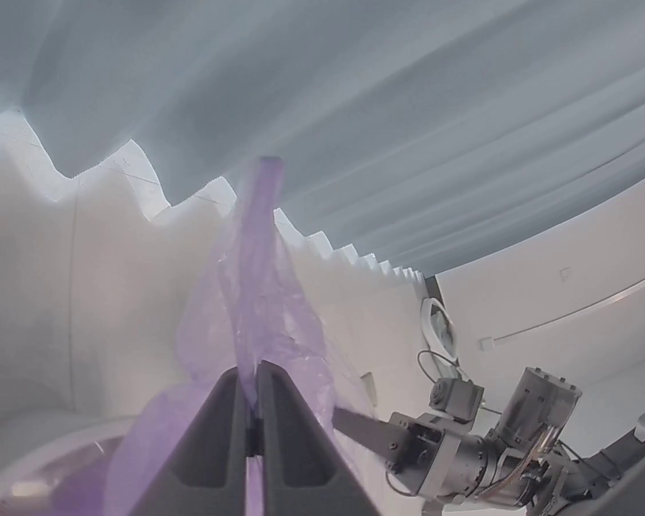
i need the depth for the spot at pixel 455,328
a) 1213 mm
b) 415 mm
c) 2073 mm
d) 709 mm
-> c
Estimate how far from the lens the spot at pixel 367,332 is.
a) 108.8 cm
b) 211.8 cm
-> a
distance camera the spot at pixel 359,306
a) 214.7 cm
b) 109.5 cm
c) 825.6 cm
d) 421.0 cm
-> b
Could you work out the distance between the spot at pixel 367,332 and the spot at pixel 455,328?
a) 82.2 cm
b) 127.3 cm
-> b
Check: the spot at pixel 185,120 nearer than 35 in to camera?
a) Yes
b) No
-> a
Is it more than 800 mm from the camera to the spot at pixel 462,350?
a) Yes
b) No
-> a
